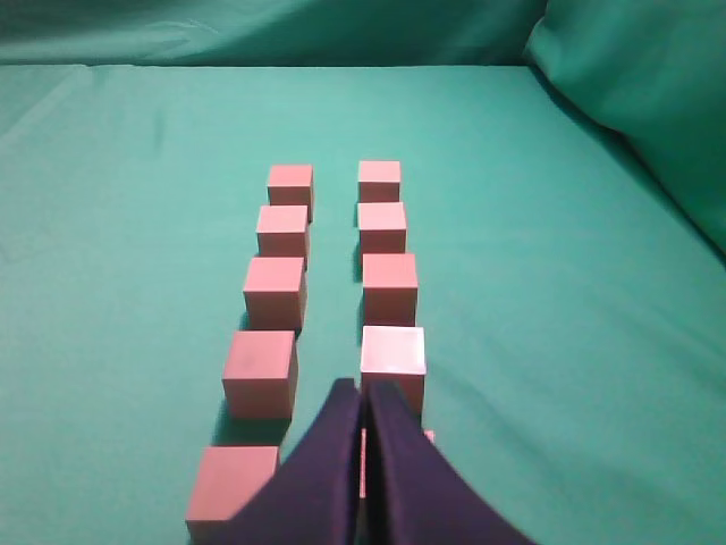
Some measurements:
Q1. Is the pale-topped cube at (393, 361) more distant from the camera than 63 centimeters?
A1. no

